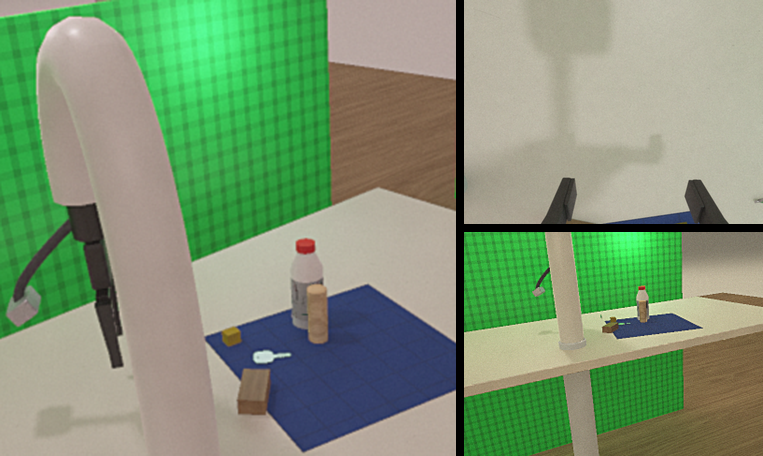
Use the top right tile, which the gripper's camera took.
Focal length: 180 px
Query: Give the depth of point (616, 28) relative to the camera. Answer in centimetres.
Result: about 13.2 cm
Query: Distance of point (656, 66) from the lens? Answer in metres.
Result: about 0.145 m
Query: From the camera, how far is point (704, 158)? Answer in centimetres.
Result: about 19.1 cm
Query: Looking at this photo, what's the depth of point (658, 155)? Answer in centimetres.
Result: about 19.1 cm
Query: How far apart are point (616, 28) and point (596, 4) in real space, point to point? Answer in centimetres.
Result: about 2.0 cm
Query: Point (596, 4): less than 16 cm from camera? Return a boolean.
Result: true
